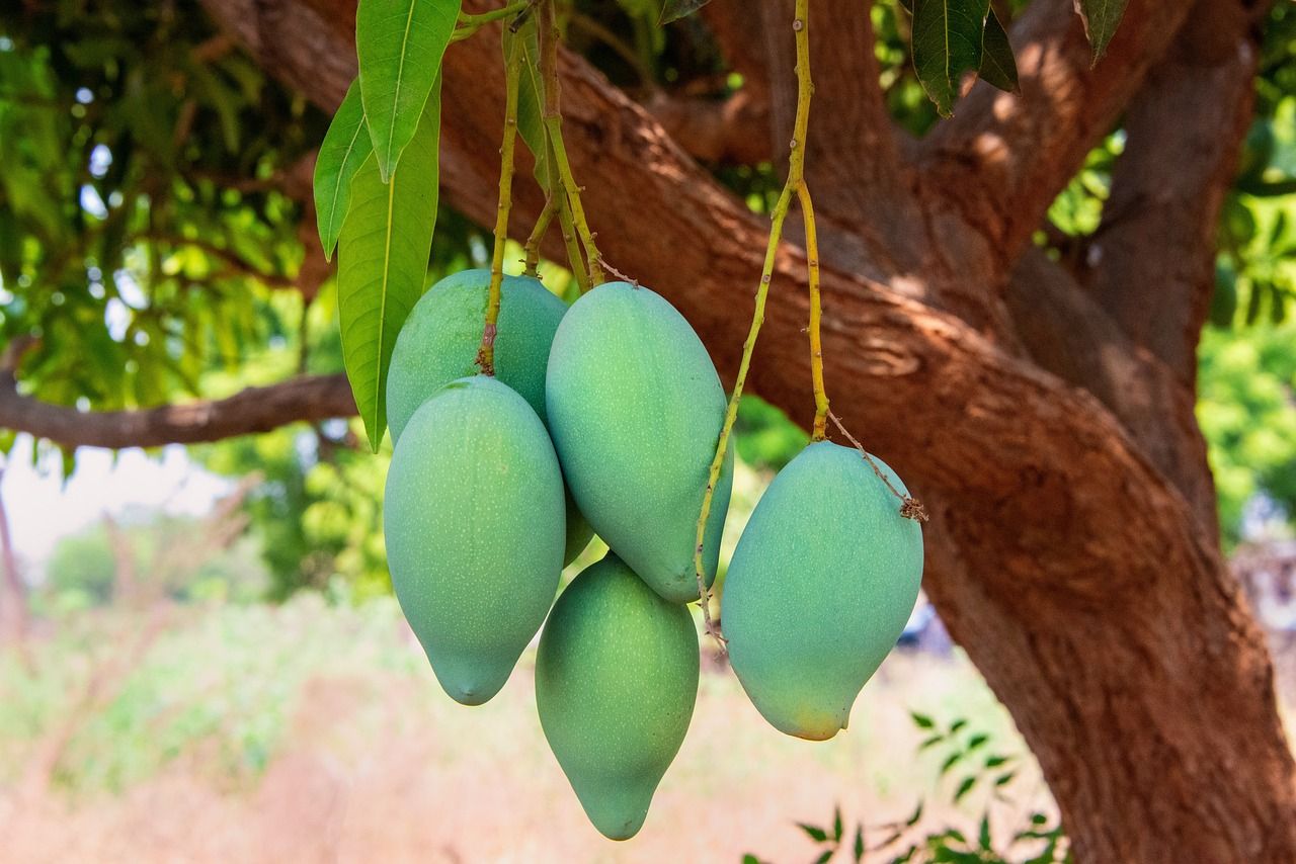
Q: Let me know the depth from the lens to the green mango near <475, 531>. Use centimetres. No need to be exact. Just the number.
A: 73
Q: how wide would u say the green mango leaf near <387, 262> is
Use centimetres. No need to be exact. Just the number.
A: 4
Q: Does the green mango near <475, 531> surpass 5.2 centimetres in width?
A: yes
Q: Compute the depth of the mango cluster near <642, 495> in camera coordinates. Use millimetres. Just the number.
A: 740
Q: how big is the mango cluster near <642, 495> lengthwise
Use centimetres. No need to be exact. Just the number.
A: 22
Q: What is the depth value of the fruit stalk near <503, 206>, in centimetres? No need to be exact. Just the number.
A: 77
